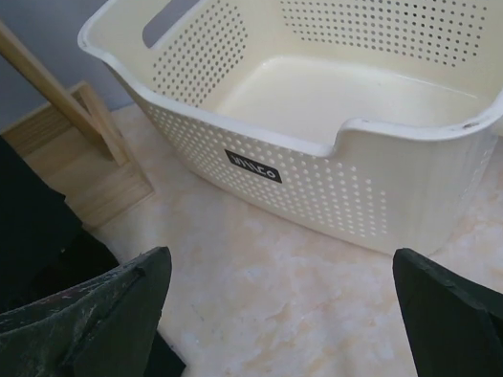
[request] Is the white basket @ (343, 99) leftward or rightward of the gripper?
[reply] I'd say right.
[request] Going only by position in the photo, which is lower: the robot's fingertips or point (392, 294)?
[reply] Point (392, 294) is lower in the photo.
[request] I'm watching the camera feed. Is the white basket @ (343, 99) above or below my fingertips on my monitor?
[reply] In the camera image, the white basket @ (343, 99) is above the fingertips.
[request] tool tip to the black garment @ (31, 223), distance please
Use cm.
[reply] Around 15.5 centimetres, I'd say.
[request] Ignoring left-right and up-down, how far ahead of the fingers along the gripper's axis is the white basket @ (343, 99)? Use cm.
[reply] Around 32.8 centimetres to go.
